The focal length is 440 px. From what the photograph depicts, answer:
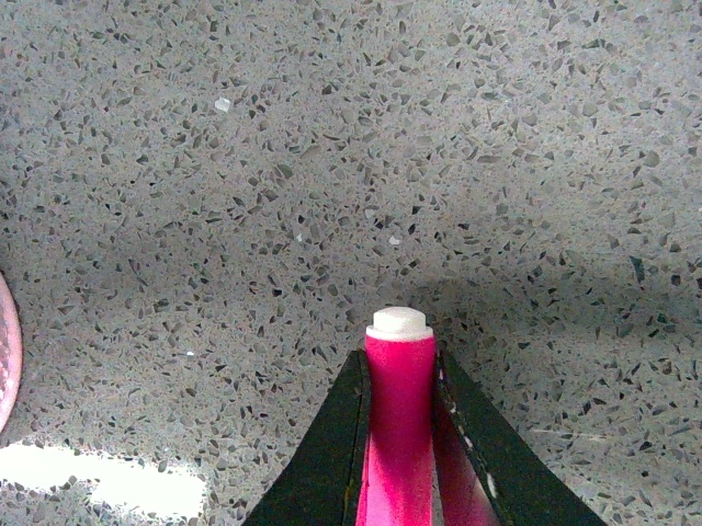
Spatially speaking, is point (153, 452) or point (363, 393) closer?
point (363, 393)

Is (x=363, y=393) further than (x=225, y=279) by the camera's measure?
No

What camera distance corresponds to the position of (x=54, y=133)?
11.8cm

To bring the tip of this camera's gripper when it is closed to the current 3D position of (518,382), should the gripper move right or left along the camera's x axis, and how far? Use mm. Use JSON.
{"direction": "right", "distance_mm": 31}

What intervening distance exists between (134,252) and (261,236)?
0.036 metres

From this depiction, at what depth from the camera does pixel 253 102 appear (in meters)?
0.109

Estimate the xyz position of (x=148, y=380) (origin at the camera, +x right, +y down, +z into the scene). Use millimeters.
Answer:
(-54, 30, 116)

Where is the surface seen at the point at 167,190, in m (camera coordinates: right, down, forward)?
(-0.048, -0.020, 0.113)

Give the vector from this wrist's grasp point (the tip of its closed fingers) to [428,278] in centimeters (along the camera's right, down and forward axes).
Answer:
(1.0, -2.0, 0.4)

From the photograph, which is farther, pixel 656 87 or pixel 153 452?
pixel 153 452

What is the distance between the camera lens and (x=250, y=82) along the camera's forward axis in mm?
109

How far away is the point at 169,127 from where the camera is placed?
0.113 metres

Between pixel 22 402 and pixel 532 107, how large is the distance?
15.5 centimetres

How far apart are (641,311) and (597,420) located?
2.7cm

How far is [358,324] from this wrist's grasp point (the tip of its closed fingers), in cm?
1.3

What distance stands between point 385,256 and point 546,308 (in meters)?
0.039

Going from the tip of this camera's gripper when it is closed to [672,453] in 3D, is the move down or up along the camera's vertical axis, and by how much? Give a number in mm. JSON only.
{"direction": "down", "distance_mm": 19}

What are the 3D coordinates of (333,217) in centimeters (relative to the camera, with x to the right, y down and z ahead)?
(-0.4, -1.2, 10.7)

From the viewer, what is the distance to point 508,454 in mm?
66

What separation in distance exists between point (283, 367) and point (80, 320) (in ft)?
0.191

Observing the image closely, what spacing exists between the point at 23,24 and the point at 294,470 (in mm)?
137

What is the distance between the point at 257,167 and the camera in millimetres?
110

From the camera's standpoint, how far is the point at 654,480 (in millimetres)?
99

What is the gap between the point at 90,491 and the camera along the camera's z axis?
0.119 meters

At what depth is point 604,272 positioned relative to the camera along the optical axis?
0.099 m
